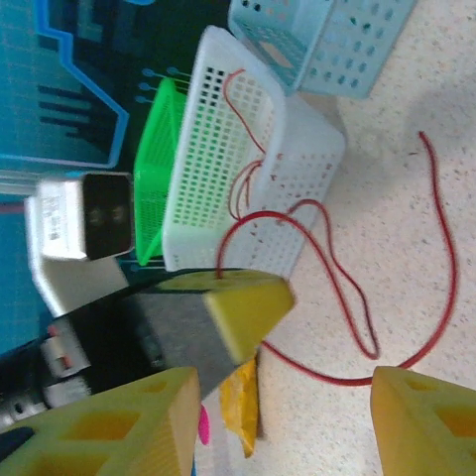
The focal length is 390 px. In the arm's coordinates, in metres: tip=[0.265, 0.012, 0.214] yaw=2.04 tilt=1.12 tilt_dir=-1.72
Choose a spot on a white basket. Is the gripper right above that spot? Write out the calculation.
White basket: pixel (302, 149)
Spot straight below the gripper: right of the picture
Error right in the picture ~ -0.197 m
Error up in the picture ~ 0.140 m
Picture right, in the arm's axes = (cos(yaw), sin(yaw)) = (cos(2.04), sin(2.04)) = (-0.452, 0.892)
Picture up, in the arm's axes = (-sin(yaw), cos(yaw)) = (-0.892, -0.452)
Move = error right * picture right + error up * picture up = -0.197 * (-0.452, 0.892) + 0.140 * (-0.892, -0.452) = (-0.036, -0.239) m
New position = tip + move = (0.265, 0.012) + (-0.036, -0.239) = (0.229, -0.227) m
Length of the move = sqrt((-0.036)**2 + (-0.239)**2) = 0.242 m
Lined up (within 0.02 m)? 0.242 >= 0.02, so no
